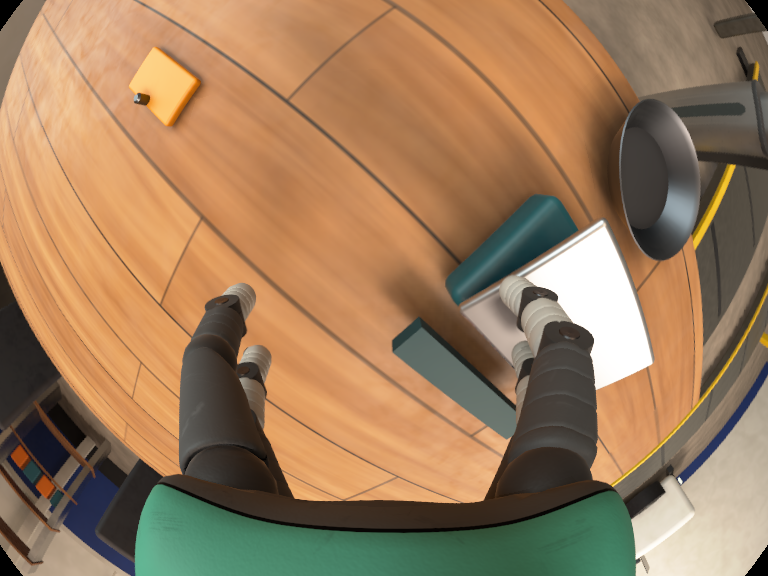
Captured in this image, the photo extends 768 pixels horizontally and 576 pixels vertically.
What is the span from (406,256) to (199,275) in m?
0.17

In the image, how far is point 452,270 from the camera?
0.20 metres

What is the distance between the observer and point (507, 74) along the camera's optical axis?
0.14m

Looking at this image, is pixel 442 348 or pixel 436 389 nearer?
pixel 442 348

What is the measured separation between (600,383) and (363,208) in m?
0.22

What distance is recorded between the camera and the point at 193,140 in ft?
0.53

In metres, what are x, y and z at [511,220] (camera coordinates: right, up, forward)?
(0.086, 0.046, 0.171)

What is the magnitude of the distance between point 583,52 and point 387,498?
551 mm

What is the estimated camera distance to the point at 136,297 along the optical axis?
210 mm

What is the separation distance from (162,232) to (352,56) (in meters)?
0.21

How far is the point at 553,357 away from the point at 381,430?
0.24 metres

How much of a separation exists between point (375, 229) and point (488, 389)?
140 mm

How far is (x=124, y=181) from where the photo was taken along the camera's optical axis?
169 millimetres

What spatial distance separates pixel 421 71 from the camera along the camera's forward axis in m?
0.15

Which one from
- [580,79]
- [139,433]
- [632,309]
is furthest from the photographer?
[139,433]

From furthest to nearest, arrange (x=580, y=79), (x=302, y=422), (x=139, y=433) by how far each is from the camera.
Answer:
(x=139, y=433)
(x=302, y=422)
(x=580, y=79)

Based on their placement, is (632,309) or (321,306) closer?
(632,309)

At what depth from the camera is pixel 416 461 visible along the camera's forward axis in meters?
0.28

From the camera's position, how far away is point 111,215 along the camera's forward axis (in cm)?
17.9

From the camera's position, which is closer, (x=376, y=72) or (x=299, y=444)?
(x=376, y=72)

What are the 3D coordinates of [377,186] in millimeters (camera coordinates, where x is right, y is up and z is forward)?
(-4, 68, 178)

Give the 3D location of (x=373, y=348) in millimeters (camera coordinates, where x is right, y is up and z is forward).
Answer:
(-9, -49, 222)

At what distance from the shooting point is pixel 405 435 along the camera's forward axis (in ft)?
0.85
